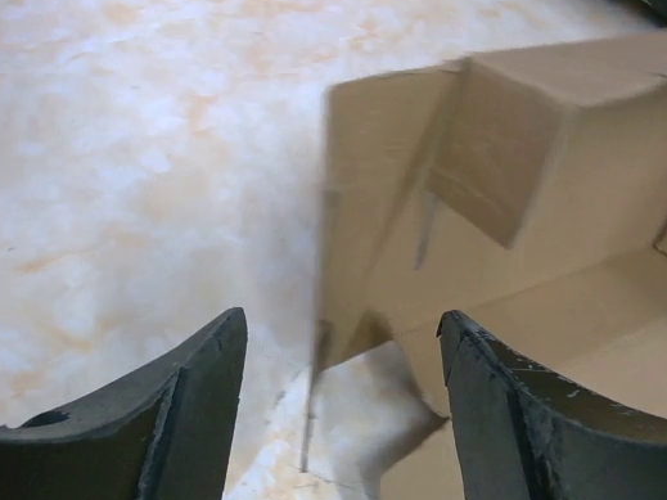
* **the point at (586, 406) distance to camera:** 3.1in
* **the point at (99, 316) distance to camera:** 12.2in
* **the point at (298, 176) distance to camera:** 14.6in
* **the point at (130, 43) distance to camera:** 15.2in
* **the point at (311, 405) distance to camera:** 12.3in
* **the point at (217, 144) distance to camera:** 14.5in
